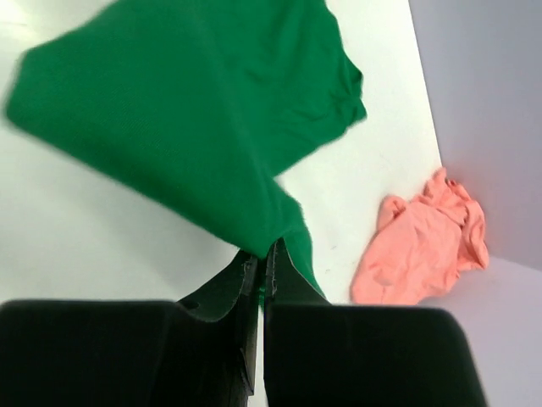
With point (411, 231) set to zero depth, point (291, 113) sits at -19.9 centimetres.
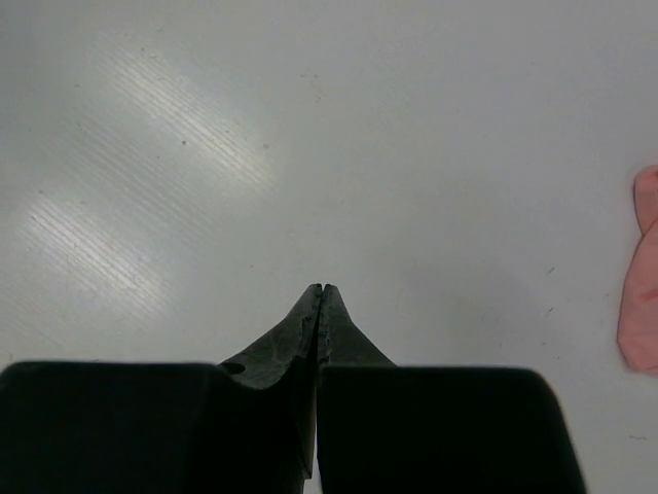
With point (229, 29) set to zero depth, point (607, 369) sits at 5.0 centimetres.
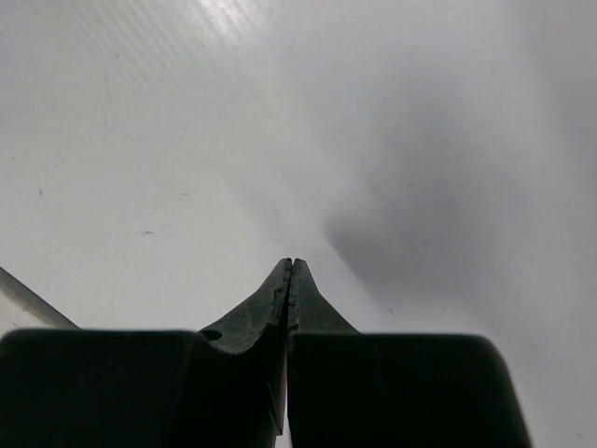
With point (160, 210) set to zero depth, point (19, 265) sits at 3.8 centimetres.
